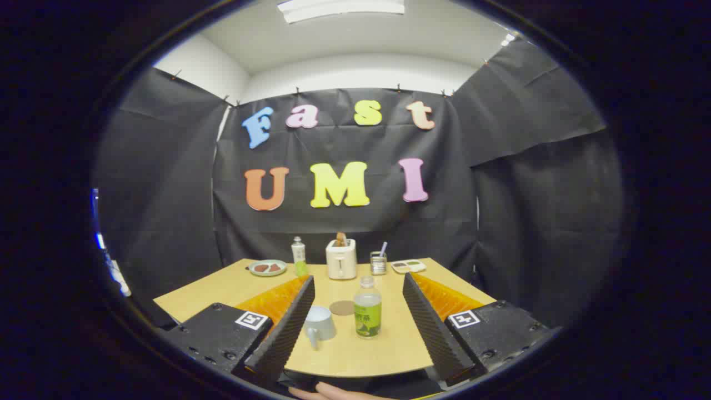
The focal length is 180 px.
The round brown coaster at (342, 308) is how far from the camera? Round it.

Depth: 17 inches.

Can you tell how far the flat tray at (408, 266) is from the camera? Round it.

Depth: 30 inches.

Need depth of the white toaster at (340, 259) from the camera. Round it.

Roughly 26 inches from the viewpoint.

